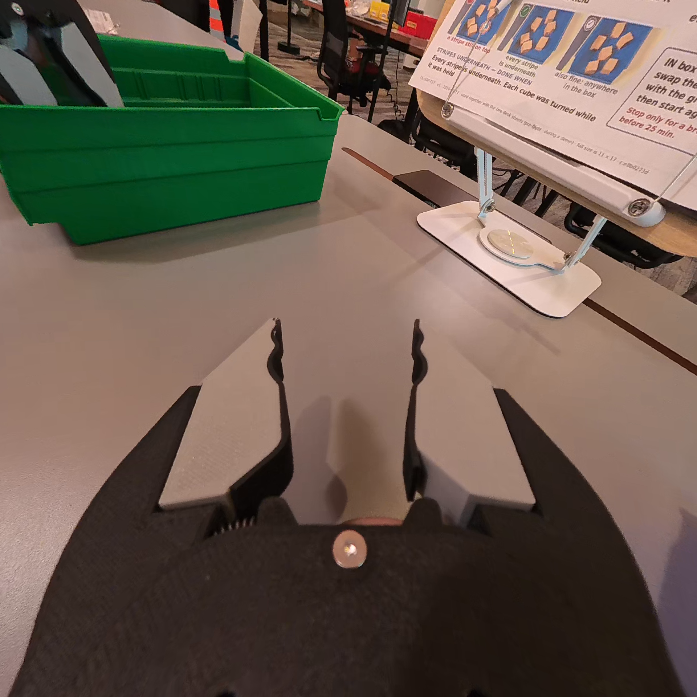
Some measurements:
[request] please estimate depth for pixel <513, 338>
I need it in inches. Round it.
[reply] 11 inches
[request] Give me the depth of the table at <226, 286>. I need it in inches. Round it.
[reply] 10 inches
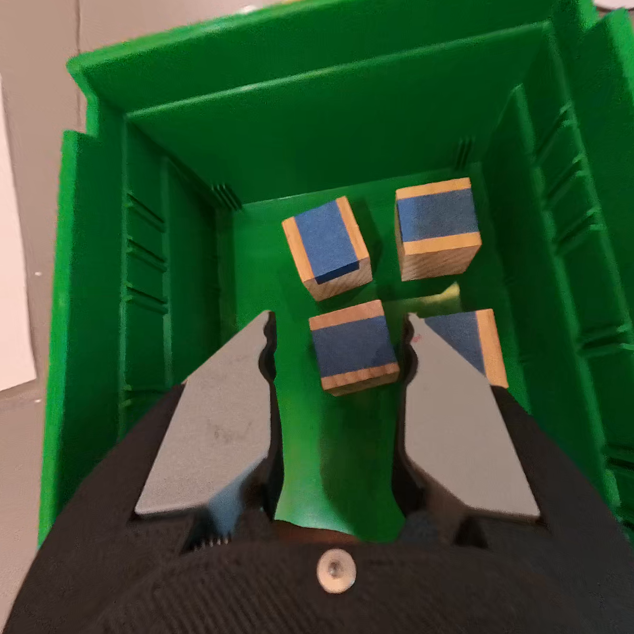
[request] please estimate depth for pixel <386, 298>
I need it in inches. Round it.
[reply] 8 inches
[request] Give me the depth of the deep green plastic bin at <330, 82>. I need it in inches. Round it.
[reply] 7 inches
